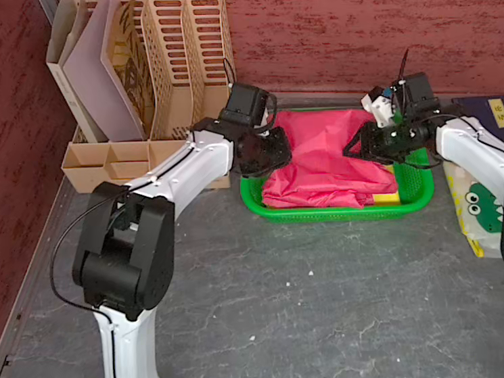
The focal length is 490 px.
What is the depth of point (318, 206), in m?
0.917
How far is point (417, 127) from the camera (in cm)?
77.1
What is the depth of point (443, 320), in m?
0.881
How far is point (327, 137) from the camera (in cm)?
98.4
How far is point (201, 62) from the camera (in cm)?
117.7
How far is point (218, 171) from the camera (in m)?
0.683
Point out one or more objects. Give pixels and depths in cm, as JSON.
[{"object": "lilac folder", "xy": [86, 69], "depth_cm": 94.7}, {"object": "brown patterned book", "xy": [128, 55], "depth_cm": 102.7}]
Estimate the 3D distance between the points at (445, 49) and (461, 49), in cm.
3.6
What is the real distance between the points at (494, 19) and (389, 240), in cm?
54.7
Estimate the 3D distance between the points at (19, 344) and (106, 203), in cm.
51.5
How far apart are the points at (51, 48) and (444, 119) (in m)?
0.695
